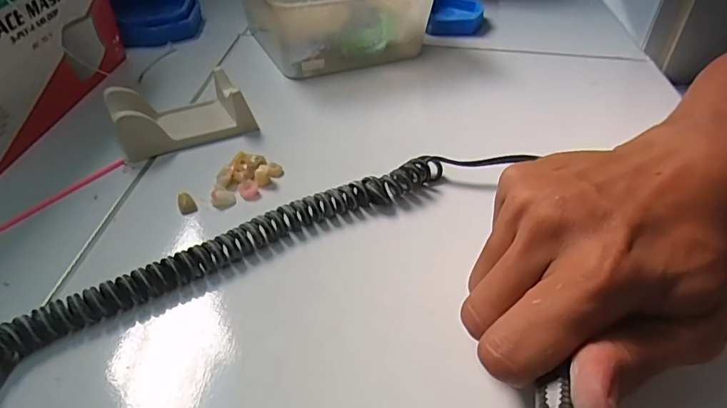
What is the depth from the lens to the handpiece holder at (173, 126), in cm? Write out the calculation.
Edges: (114, 128), (242, 94)
True span across the view ≈ 9.2 cm
Apparent span = √((242 − 114)² + (128 − 94)²) = 132 px
Focal length ≈ 490 px
Depth = focal length × true span ÷ apparent span = 490 × 9.2 ÷ 132 = 34.2 cm
